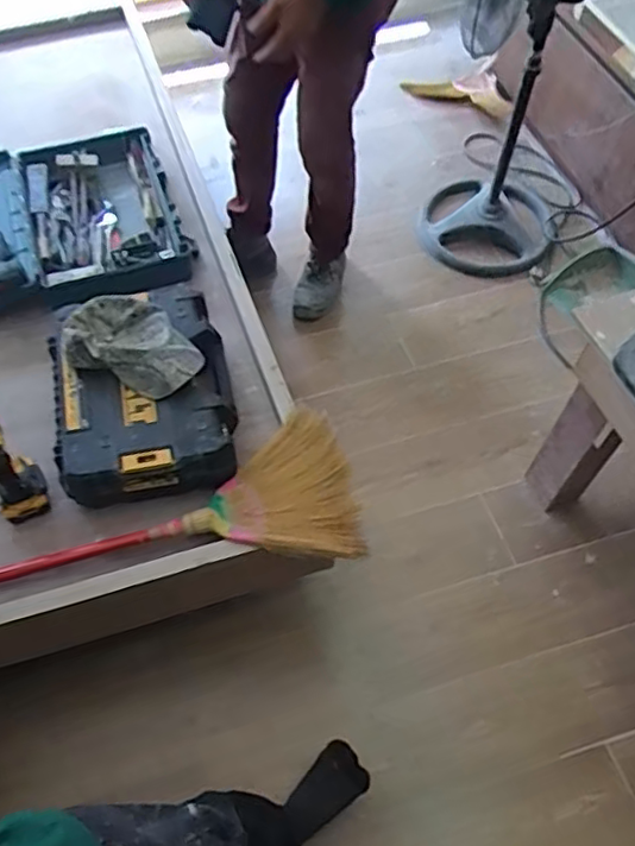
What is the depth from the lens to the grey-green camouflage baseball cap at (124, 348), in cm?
131.5
